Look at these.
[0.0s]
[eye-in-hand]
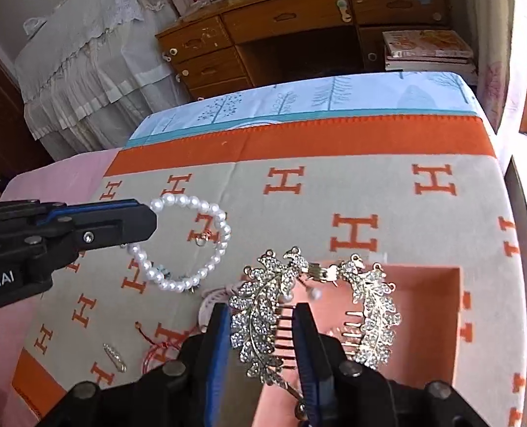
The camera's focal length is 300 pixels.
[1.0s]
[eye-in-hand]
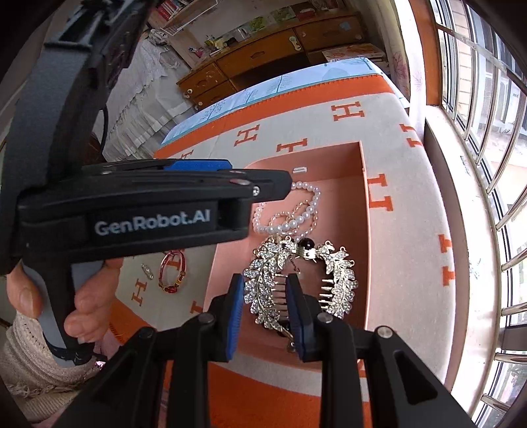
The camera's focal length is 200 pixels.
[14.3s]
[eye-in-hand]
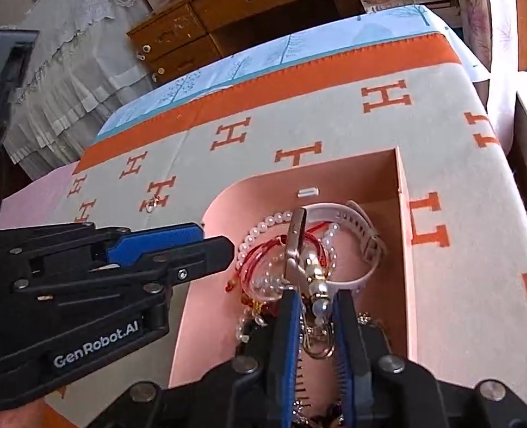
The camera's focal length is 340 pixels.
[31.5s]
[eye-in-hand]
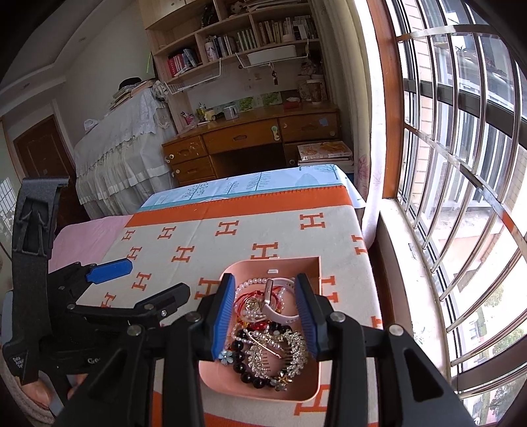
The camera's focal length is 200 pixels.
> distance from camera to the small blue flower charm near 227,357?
20.5 centimetres
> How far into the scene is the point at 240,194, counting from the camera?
51.7 centimetres
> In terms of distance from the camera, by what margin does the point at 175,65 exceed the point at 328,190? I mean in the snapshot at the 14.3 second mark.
106.4 centimetres
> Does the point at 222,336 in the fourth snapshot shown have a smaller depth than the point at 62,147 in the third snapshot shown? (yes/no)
Yes
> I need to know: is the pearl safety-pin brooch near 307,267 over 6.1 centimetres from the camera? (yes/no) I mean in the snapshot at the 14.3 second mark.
Yes
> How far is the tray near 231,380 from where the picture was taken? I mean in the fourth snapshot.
18.7 centimetres
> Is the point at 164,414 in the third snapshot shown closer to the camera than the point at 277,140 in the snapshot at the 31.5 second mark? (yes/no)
Yes
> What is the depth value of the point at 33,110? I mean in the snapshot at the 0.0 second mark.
166.8 centimetres
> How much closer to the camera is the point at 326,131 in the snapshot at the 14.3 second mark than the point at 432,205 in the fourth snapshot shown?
29.1 centimetres
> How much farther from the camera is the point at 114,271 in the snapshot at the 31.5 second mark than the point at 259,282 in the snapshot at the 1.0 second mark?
4.6 centimetres
